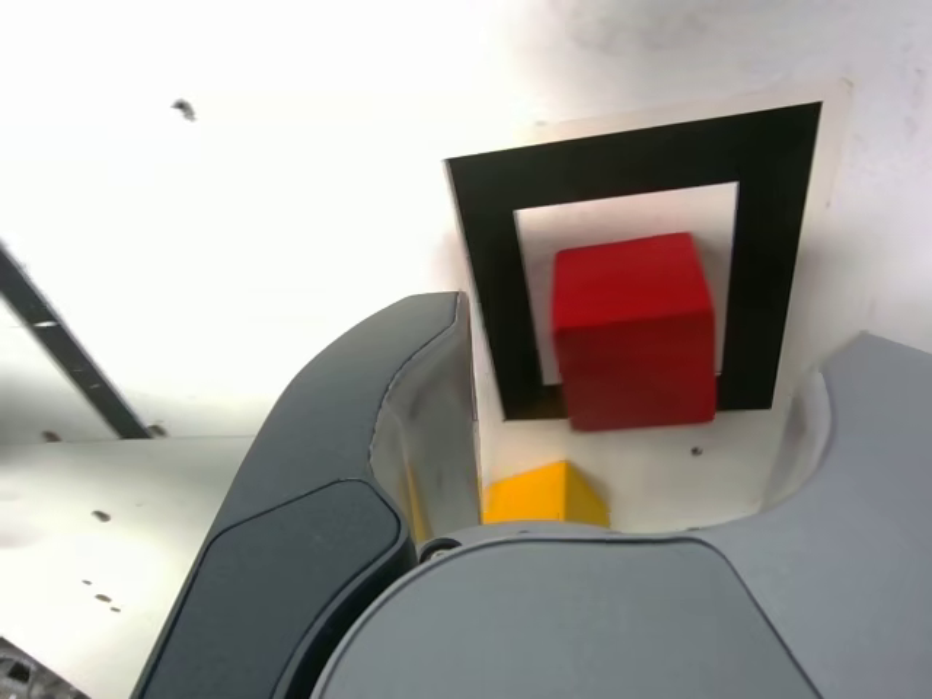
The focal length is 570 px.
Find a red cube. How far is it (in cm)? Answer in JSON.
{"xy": [632, 302], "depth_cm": 14.7}
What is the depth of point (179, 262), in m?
0.201
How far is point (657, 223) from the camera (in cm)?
16.6
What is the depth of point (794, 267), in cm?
16.8
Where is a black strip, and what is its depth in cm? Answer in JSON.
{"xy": [21, 291], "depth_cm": 22.1}
